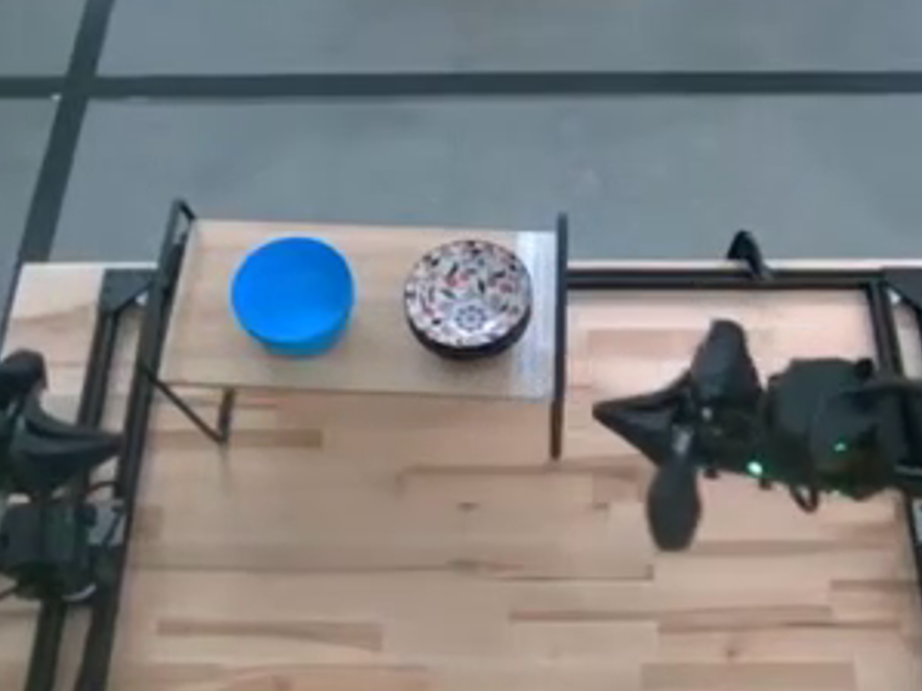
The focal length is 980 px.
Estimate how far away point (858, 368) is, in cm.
62.5
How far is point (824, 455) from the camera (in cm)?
64.0
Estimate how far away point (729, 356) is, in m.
0.675
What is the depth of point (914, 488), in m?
0.654
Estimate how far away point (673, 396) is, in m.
0.743
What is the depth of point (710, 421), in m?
0.669
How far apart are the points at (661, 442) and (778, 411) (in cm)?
8.6
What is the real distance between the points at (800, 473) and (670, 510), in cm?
10.0
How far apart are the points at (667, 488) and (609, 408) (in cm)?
11.0
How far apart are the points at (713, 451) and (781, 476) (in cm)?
5.1
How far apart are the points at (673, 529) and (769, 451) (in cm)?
8.8
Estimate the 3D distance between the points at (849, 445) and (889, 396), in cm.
3.9
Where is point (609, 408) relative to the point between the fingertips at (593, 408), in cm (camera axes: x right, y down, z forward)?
1.1, 0.0, -1.3
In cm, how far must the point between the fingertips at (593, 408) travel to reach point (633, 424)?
4.4
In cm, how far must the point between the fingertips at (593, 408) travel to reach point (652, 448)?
5.7
